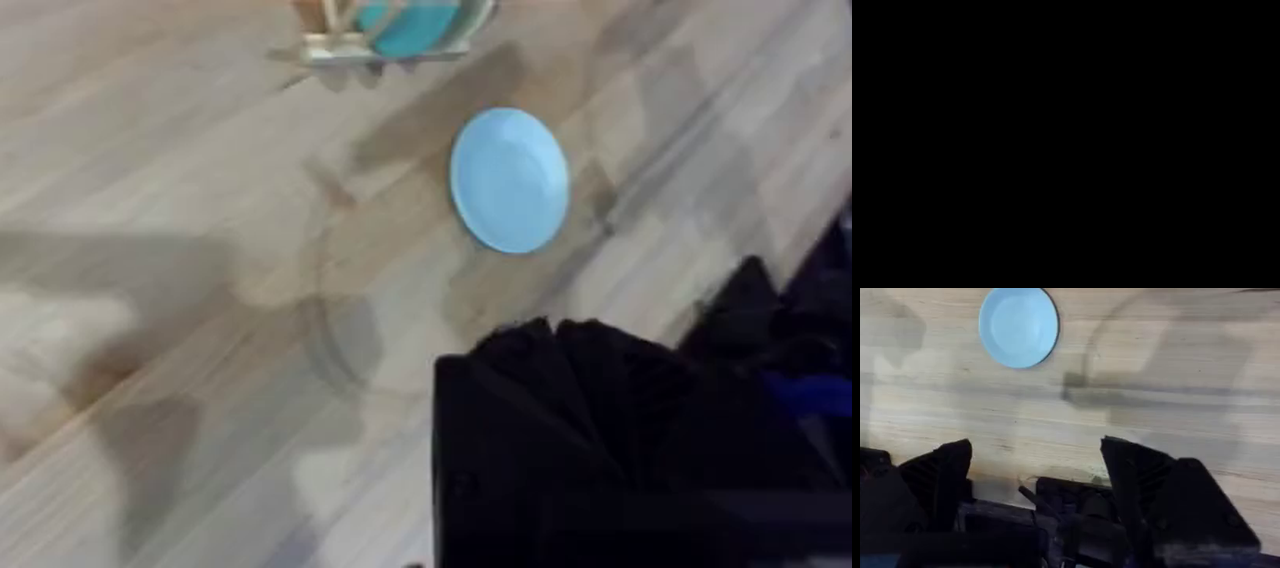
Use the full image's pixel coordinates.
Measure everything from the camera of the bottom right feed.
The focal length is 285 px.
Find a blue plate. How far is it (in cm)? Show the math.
Position in the image: (1018, 326)
Edge pixels: (978, 328), (1059, 328)
Apparent size = 1059 - 978 = 81 px
Real size ~ 11.7 cm
Depth = focal length * real size / apparent size = 285 * 11.7 / 81 = 41.2 cm
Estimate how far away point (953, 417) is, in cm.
47.8
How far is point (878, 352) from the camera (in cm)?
47.9
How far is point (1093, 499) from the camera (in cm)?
41.9
